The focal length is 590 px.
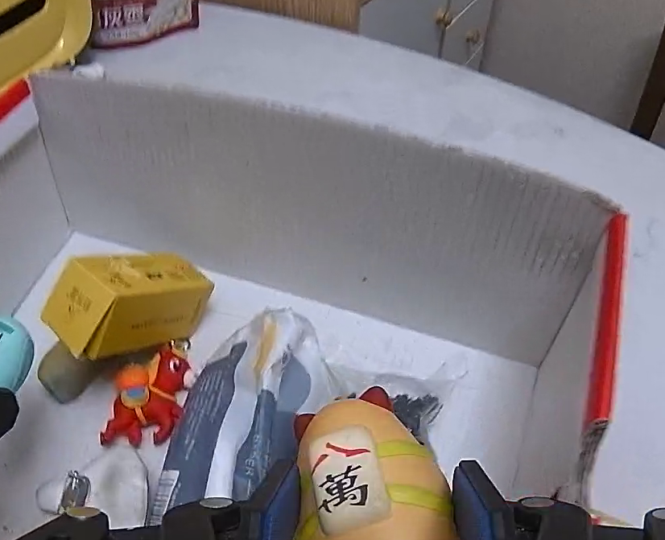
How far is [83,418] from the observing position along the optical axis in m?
0.26

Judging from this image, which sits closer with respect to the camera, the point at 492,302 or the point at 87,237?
the point at 492,302

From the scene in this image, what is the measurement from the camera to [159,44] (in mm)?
492

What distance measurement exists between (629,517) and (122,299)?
23.6cm

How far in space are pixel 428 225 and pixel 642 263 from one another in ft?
0.58

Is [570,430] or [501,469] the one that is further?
[501,469]

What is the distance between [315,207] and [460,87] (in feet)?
0.81

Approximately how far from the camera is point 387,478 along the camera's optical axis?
5.09 inches

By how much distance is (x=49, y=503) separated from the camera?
0.22 m

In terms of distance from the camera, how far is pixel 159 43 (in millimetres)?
494

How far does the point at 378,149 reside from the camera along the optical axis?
9.05 inches

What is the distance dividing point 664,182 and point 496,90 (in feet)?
0.49

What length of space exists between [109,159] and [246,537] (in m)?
0.23

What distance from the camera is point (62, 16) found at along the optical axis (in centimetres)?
41.5

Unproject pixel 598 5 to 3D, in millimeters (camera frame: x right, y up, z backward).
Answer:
(454, 478, -916)

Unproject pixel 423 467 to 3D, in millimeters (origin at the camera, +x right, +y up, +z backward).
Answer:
(21, -46, -134)

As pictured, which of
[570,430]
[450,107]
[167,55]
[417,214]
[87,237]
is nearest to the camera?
[570,430]

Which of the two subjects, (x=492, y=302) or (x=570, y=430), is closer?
(x=570, y=430)

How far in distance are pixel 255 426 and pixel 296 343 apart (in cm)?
3.2

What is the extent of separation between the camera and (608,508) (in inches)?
9.22

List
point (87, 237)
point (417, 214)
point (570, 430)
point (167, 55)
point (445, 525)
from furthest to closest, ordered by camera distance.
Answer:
point (167, 55) → point (87, 237) → point (417, 214) → point (570, 430) → point (445, 525)

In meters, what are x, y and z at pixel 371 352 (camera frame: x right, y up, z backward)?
(0.019, -0.039, -0.285)

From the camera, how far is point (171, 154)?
0.879ft
